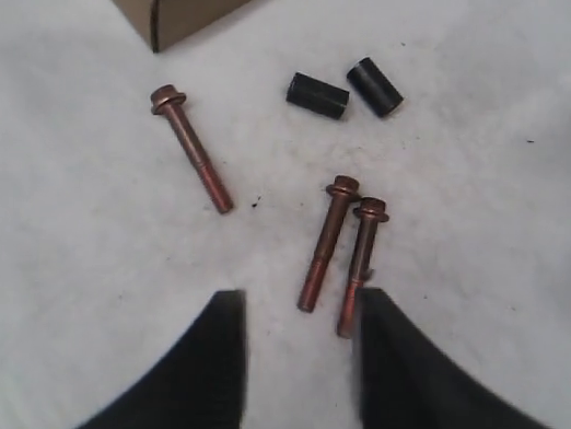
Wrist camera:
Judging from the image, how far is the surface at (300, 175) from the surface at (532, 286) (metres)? 0.15 m
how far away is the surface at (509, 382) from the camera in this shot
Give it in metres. 0.30 m
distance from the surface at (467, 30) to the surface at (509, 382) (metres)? 0.22 m
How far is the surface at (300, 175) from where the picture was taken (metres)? 0.30 m
